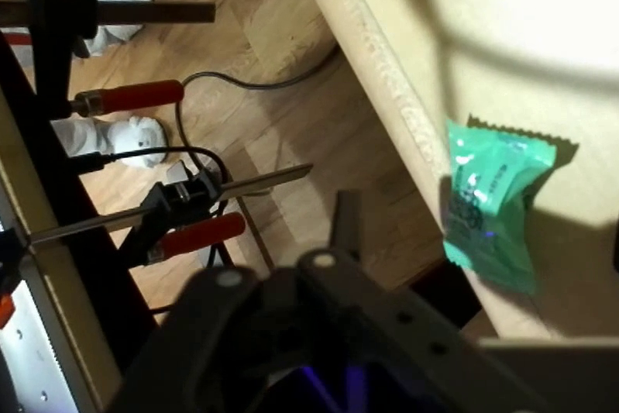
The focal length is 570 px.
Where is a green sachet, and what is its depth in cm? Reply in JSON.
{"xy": [499, 160], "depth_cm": 16.9}
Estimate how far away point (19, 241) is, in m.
0.30
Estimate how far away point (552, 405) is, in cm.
8.2
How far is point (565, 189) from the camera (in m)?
0.17
